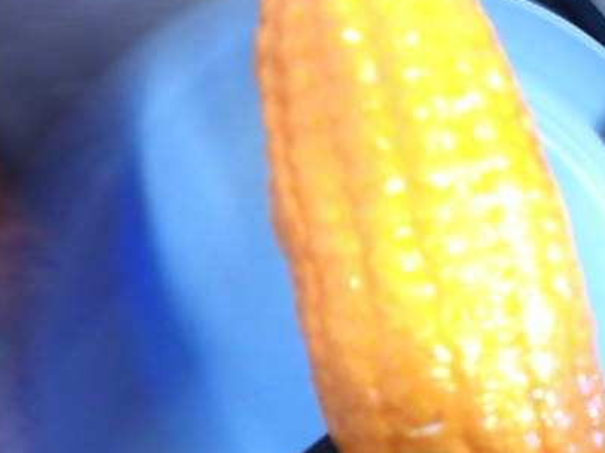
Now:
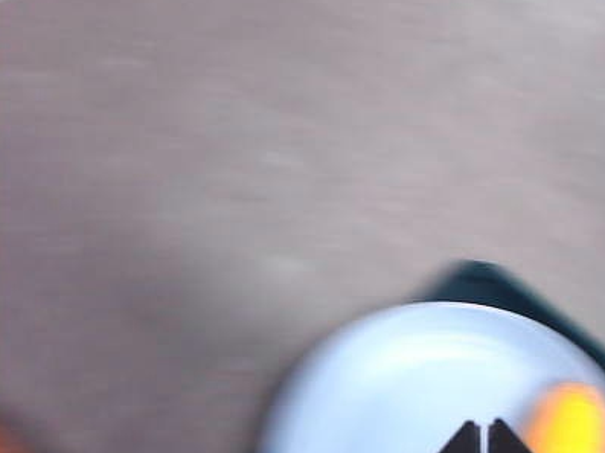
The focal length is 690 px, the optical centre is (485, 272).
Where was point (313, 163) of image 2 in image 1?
out of view
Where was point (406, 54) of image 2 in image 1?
out of view
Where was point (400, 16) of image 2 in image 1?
out of view
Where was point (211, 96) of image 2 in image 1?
out of view
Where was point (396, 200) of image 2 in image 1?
out of view
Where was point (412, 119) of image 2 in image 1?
out of view
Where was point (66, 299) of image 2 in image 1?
out of view
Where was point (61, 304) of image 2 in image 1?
out of view
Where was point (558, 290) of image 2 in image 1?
out of view
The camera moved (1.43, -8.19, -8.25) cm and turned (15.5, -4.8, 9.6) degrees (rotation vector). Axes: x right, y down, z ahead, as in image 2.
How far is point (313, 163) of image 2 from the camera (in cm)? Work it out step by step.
In image 1: out of view, so can't triangulate
Depth ≈ 51.8 cm
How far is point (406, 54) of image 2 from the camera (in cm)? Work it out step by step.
In image 1: out of view, so can't triangulate
Depth ≈ 59.1 cm
